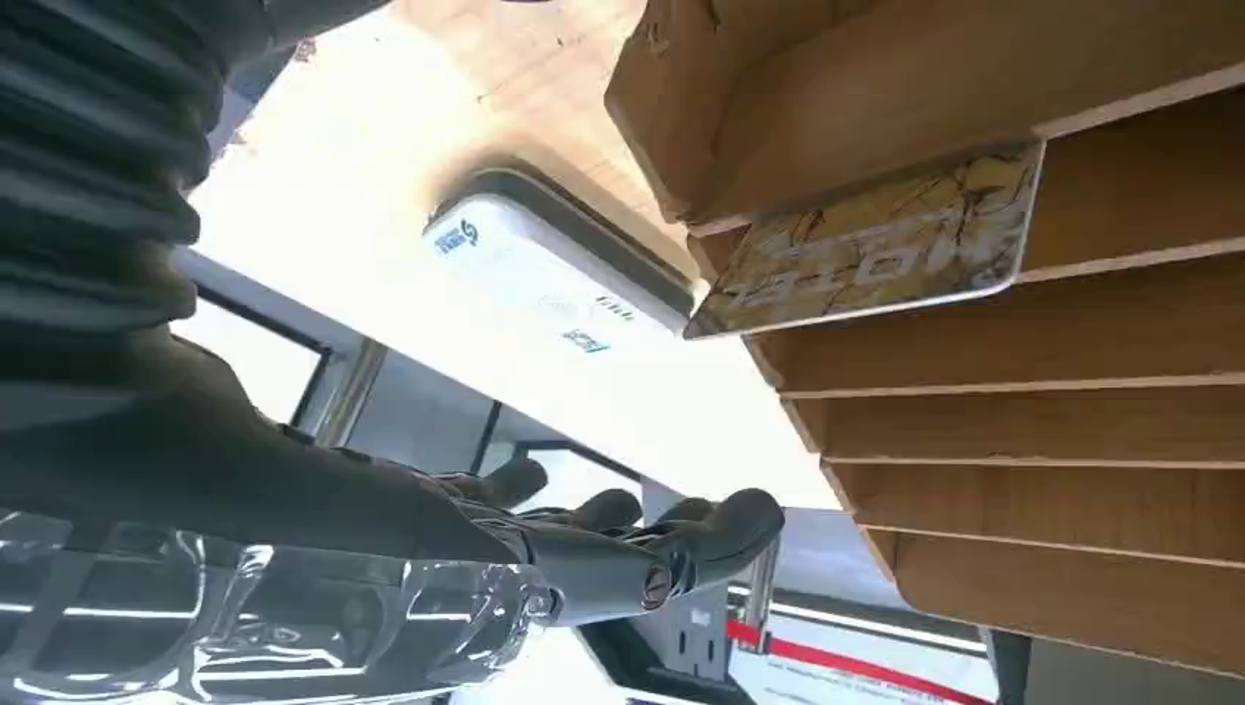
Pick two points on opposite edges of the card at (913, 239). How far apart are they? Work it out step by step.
Physical size ~ 5.3 cm
Edges: (711, 290), (1033, 209)
Apparent size = sqrt((1033 - 711)**2 + (290 - 209)**2) = 332 px
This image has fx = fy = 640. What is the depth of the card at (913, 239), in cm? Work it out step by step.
Depth = focal length * physical size / apparent size = 640 * 5.3 / 332 = 10.2 cm
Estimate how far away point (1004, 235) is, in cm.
8.4
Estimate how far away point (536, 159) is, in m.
0.266
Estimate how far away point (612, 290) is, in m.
0.293
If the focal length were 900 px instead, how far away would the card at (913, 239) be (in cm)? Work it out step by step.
Depth = focal length * physical size / apparent size = 900 * 5.3 / 332 = 14.4 cm
